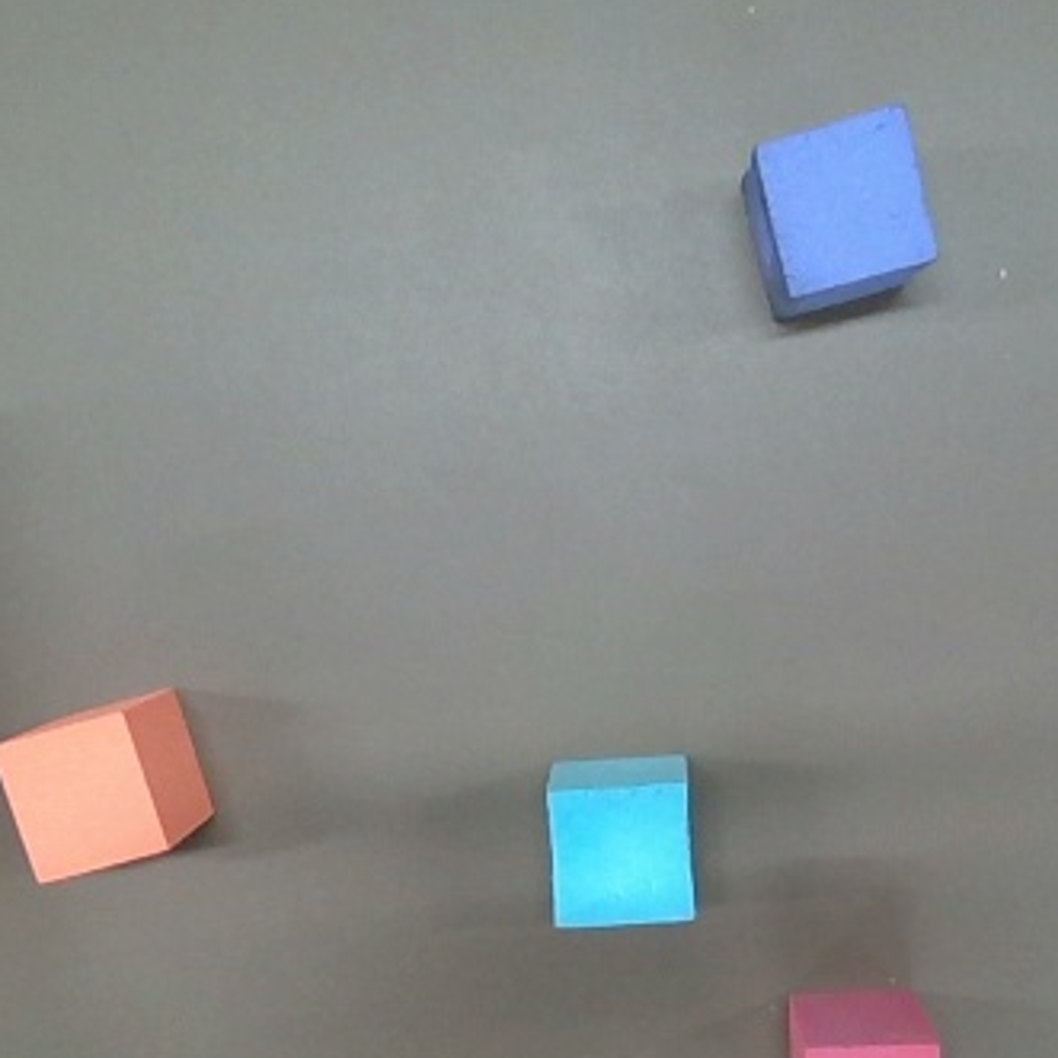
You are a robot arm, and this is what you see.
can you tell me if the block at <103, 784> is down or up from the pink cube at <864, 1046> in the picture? Up.
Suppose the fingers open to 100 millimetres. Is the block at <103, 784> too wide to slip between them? No.
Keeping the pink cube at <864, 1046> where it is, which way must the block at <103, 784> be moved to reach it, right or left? Right.
